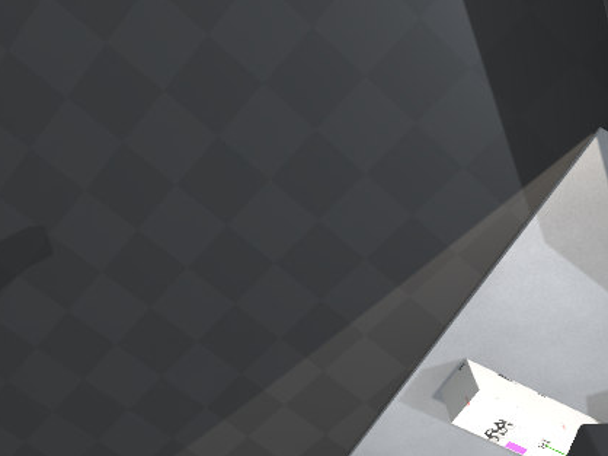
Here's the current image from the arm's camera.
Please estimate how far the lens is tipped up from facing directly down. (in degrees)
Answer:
24
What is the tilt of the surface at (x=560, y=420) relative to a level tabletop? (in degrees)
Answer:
89
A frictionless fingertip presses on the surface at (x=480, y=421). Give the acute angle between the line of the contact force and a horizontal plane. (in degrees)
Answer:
90
